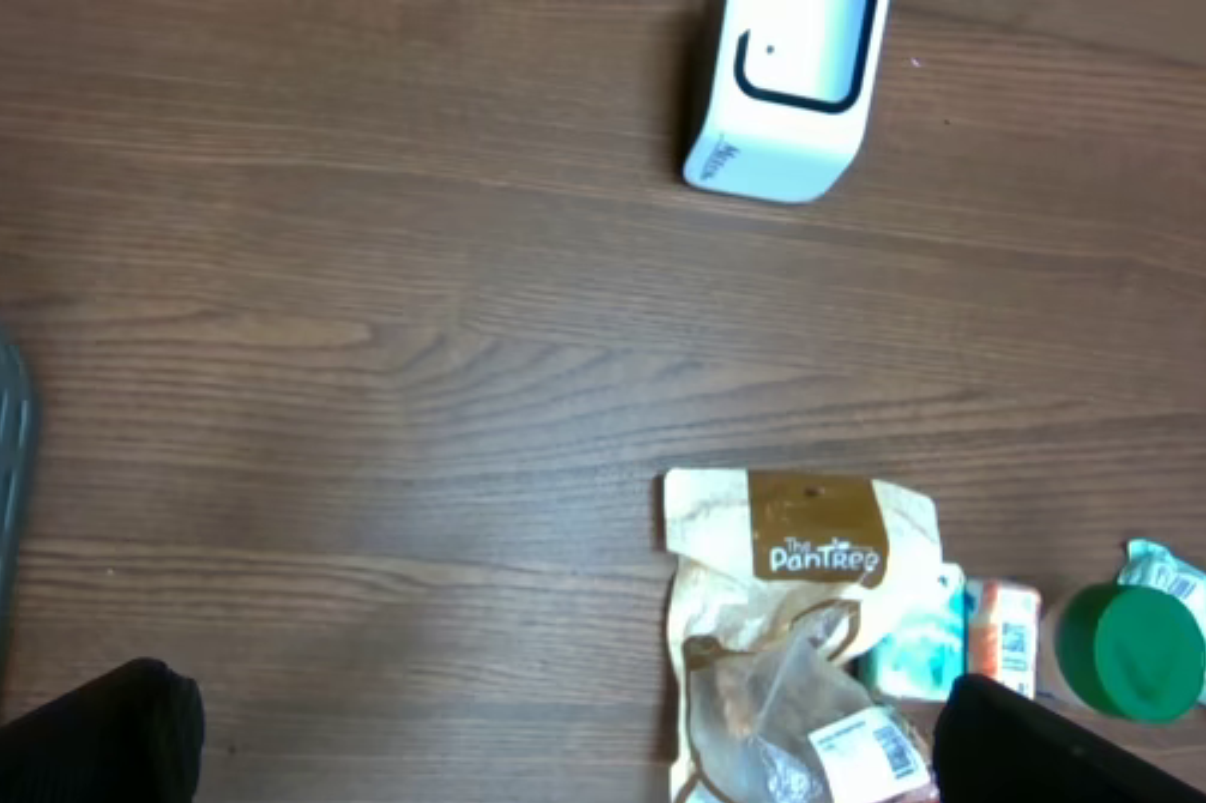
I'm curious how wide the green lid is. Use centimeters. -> 7.2
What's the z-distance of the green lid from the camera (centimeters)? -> 37.9
